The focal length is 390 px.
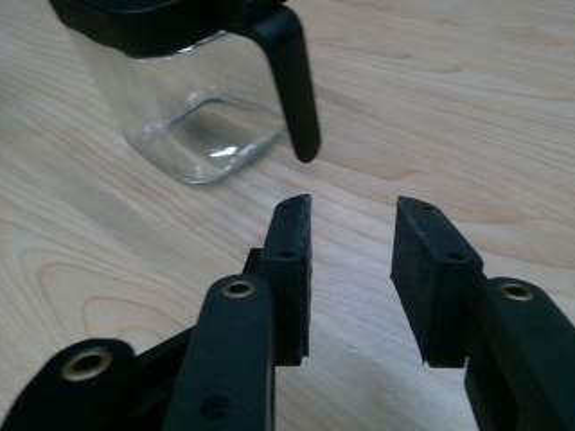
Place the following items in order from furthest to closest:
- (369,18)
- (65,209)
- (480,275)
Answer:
(369,18)
(65,209)
(480,275)

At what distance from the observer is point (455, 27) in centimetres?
27.2

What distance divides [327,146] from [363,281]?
0.081 metres

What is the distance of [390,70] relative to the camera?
0.798 ft

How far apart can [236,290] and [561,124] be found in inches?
8.22

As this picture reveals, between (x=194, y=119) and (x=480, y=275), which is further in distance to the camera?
(x=194, y=119)

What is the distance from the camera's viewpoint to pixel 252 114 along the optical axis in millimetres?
226

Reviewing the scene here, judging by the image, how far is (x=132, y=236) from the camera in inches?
7.02

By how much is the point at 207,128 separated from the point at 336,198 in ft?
0.285

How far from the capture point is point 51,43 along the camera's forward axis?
0.310 m

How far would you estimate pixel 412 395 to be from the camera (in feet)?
0.402

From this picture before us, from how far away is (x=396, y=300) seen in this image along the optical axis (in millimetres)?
145

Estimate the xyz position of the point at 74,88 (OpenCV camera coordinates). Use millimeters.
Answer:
(-137, -82, 264)

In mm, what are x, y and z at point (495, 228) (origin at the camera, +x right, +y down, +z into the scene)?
(89, 6, 159)

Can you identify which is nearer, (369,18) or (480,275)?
(480,275)

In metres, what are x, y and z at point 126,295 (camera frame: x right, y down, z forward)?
(-0.063, 0.031, 0.159)

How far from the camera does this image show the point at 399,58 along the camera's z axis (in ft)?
0.829

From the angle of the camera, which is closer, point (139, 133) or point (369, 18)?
point (139, 133)

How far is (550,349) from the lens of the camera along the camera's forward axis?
0.174 feet

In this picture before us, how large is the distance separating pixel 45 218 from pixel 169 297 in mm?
81

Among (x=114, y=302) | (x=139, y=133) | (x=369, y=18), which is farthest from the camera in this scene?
(x=369, y=18)

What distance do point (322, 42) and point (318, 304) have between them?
202 millimetres

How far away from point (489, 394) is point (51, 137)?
249mm
